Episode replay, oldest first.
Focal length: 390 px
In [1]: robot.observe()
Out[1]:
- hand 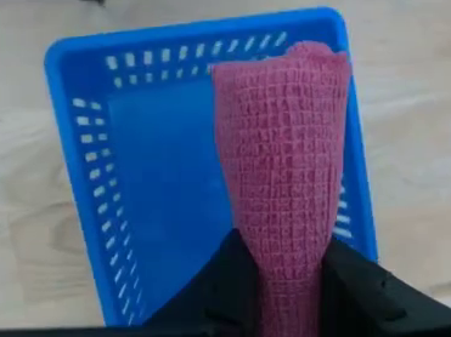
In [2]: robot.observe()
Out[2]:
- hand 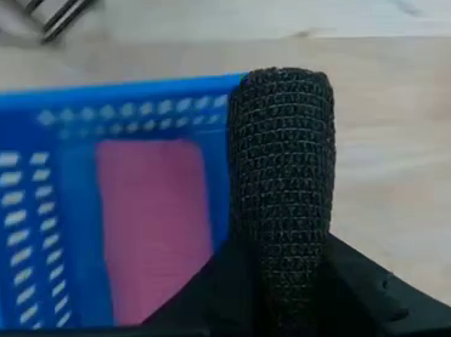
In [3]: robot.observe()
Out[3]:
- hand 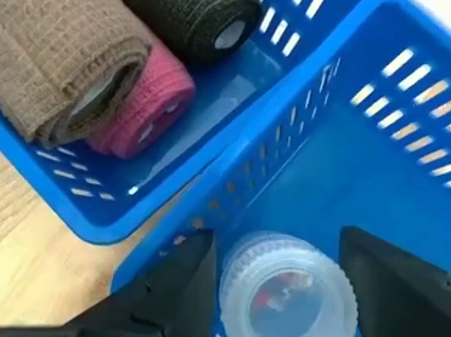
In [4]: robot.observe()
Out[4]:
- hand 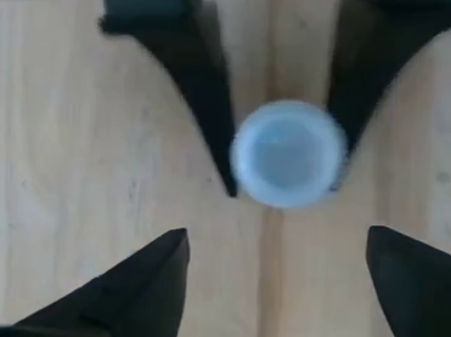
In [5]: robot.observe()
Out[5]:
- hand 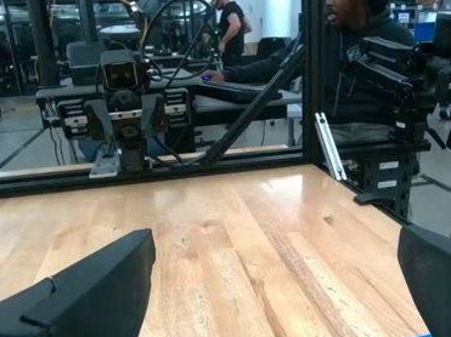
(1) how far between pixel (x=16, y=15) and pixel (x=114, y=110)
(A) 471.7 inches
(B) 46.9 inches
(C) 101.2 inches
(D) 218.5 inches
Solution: (D)
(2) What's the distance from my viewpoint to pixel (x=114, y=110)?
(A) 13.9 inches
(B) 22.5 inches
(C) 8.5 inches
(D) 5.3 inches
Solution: (B)
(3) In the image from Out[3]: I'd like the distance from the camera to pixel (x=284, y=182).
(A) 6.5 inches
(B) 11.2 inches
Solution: (A)
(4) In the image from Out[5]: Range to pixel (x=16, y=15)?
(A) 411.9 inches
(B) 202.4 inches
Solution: (B)
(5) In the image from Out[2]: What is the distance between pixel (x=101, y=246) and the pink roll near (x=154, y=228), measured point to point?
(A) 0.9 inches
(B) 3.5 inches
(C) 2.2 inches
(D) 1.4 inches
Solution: (D)
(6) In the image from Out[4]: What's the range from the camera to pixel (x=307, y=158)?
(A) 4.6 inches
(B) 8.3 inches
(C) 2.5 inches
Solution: (A)
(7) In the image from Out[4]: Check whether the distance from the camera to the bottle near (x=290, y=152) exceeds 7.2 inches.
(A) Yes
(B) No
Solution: (B)
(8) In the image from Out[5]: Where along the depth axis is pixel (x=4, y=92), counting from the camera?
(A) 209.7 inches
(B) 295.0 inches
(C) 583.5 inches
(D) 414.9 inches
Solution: (A)
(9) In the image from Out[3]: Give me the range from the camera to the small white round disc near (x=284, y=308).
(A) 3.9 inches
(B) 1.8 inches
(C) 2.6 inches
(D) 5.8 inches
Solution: (A)
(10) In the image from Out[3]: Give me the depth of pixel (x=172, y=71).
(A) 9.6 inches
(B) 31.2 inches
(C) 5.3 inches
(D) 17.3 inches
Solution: (C)
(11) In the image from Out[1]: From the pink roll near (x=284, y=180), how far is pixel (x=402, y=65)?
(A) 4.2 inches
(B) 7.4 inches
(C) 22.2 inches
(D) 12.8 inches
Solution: (B)
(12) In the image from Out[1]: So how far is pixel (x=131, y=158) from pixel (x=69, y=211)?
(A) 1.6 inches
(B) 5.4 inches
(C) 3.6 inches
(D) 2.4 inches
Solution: (A)
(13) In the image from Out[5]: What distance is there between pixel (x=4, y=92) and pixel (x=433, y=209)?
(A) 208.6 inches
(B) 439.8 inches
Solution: (A)
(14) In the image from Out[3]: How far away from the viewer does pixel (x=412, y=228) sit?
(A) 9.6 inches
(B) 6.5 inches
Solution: (B)
